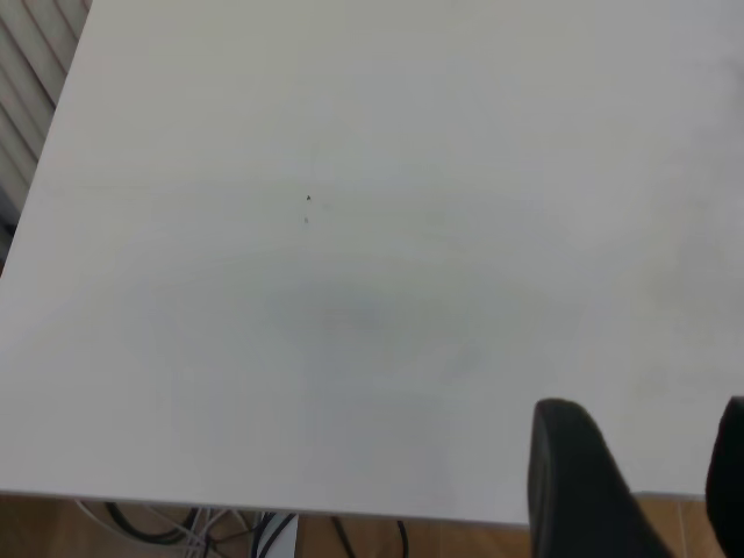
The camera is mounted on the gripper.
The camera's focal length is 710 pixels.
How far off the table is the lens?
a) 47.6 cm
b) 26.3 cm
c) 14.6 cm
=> a) 47.6 cm
